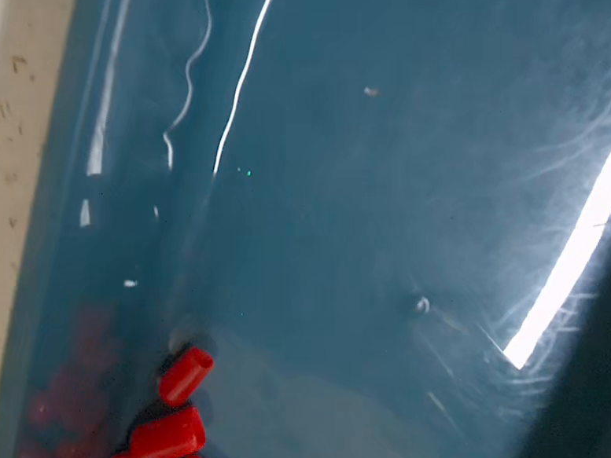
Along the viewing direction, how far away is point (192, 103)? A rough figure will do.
14 cm.

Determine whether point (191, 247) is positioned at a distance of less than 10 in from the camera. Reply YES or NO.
YES.

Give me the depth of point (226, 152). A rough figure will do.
14 cm.

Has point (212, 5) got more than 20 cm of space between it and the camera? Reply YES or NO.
NO.

